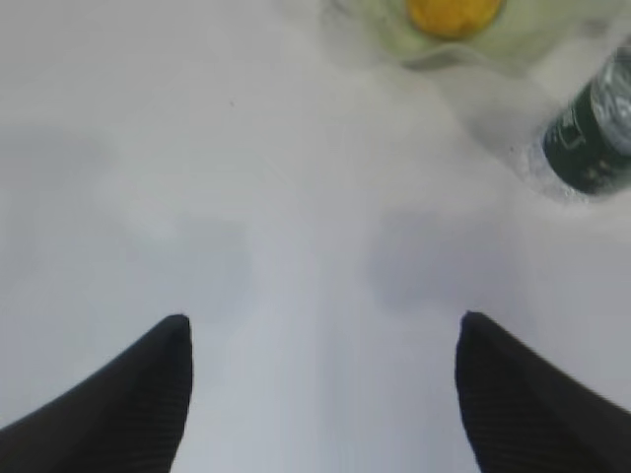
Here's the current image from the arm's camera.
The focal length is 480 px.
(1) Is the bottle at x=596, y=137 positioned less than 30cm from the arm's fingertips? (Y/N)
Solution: Y
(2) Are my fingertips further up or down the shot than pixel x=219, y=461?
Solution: up
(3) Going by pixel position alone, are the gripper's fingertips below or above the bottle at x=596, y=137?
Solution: below
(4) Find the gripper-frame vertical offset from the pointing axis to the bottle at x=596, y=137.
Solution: up: 2.4cm
